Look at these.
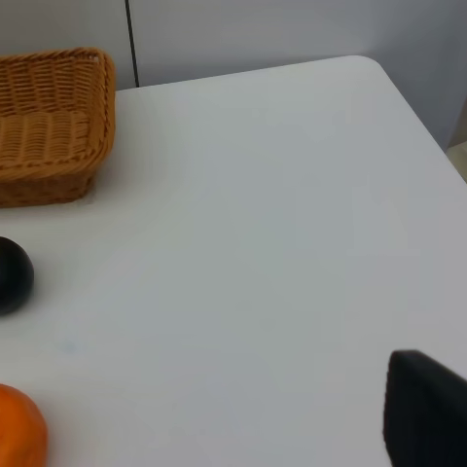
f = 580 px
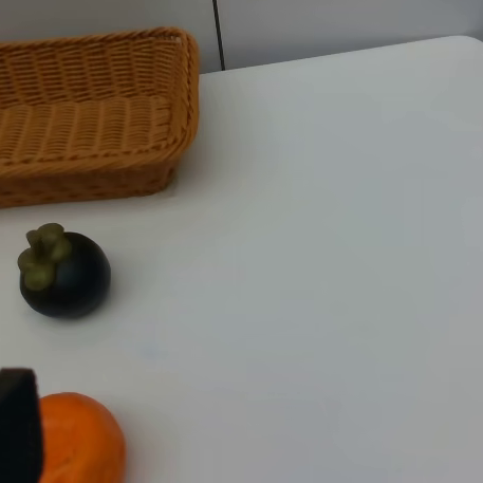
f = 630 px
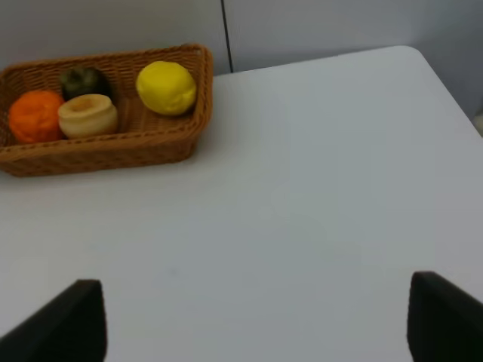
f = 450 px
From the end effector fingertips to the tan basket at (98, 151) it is 0.437 m.
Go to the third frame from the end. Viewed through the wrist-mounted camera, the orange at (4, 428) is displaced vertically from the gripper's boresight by 0.170 m down.
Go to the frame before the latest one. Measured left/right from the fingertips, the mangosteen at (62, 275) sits 0.129 m left.
